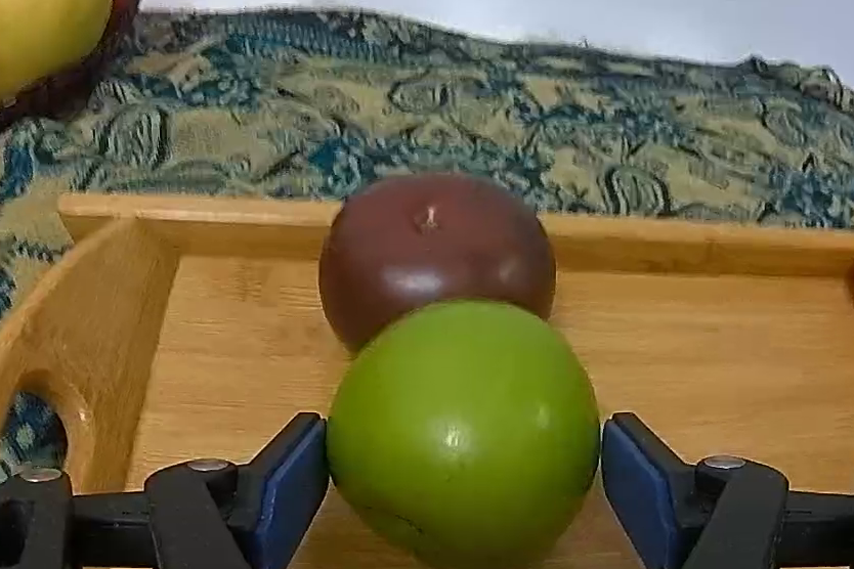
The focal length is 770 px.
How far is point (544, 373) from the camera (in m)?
0.14
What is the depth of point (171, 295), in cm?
22.3
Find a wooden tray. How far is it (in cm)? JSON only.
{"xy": [175, 339], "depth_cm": 21.0}
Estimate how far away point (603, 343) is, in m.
0.23
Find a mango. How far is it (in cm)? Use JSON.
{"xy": [33, 1], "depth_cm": 28.7}
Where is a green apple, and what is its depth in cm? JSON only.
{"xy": [465, 422], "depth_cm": 12.9}
